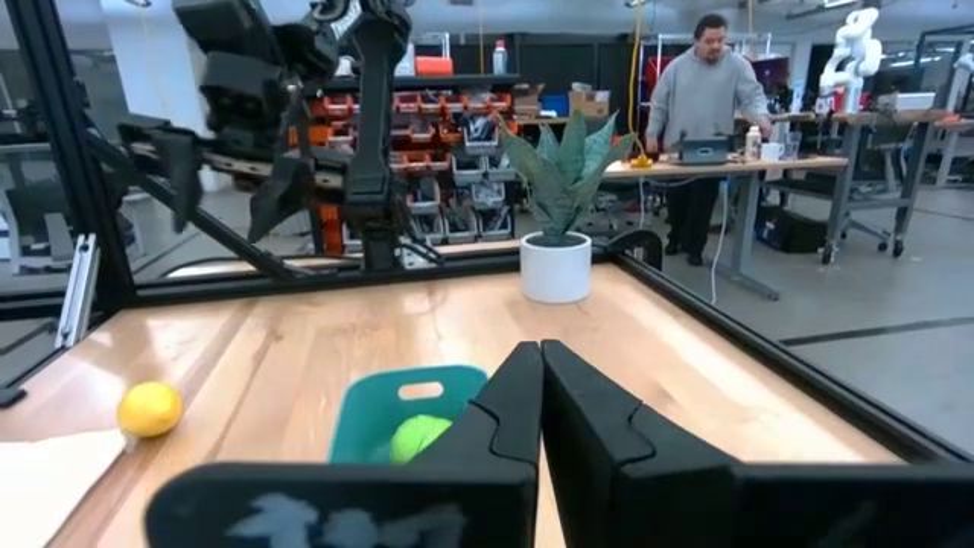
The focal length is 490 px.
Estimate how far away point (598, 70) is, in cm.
375.4
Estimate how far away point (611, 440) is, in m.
0.062
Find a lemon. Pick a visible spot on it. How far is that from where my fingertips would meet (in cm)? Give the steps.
Where the fingertips would meet: pixel (536, 359), depth ~ 10.9 cm
Lemon: pixel (149, 408), depth ~ 38.2 cm
Ahead = object depth - fingertip depth = 38.2 - 10.9 = 27.3 cm
Right of the fingertips ~ -27.6 cm
Down from the fingertips ~ 8.6 cm
Distance = sqrt(ahead**2 + right**2 + down**2) = sqrt(27.3**2 + (-27.6)**2 + 8.6**2) = 39.8 cm
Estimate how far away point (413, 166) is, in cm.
209.3
